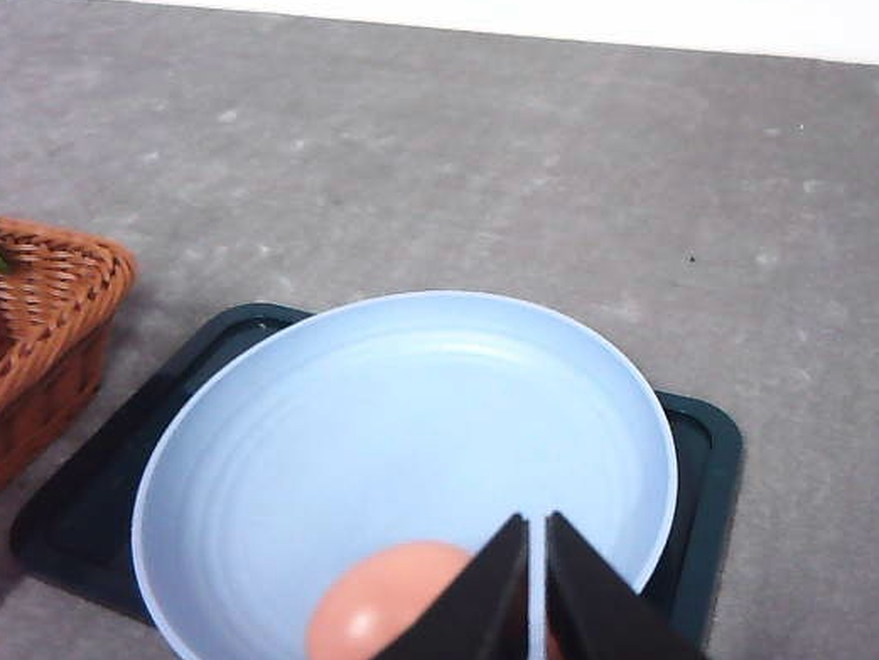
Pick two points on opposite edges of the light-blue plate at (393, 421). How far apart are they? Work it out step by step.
Actual size ≈ 19.5 cm
Opposite edges: (138, 578), (649, 388)
Apparent size = √((649 − 138)² + (578 − 388)²) = 545 px
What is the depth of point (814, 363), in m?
0.36
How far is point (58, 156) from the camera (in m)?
0.53
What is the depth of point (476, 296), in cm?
35.4
